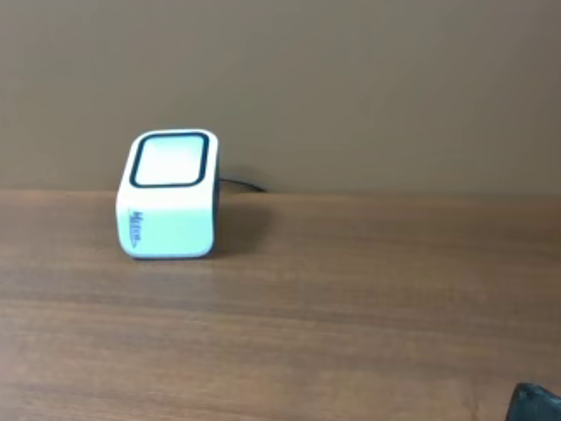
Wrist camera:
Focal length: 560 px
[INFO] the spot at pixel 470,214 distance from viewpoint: 22.9 inches
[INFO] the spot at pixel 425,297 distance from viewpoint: 17.8 inches
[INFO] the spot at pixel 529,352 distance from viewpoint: 15.4 inches
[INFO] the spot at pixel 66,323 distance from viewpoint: 16.9 inches
